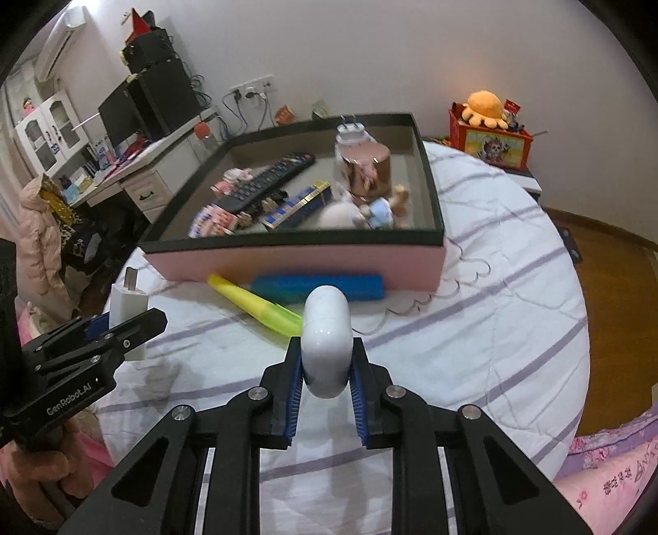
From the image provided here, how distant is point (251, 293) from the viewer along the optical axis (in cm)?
19.3

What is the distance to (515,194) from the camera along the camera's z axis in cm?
21.7

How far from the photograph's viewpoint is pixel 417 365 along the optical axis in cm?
15.0

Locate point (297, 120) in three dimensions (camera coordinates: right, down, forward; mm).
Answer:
(-130, -794, 1063)

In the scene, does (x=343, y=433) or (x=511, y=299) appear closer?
(x=343, y=433)

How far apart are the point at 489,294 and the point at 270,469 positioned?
7.80 inches

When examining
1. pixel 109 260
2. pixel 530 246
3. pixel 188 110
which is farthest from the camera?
pixel 109 260

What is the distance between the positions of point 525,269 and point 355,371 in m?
0.182

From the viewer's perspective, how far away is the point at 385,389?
0.265 feet

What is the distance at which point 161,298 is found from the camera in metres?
0.240

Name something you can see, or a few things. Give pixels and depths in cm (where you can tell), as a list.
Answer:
- white earbud case [326, 336]: 9.1 cm
- yellow highlighter [257, 304]: 18.1 cm
- blue case [315, 282]

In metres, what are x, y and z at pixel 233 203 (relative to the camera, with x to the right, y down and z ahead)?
(-0.105, -0.091, 0.271)

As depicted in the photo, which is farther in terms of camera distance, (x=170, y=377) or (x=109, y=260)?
(x=109, y=260)

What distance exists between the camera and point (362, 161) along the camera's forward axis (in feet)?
0.684

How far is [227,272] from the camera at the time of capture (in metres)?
0.213

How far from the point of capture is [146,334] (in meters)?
0.140

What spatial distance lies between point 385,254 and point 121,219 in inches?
71.97

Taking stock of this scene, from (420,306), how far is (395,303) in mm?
19
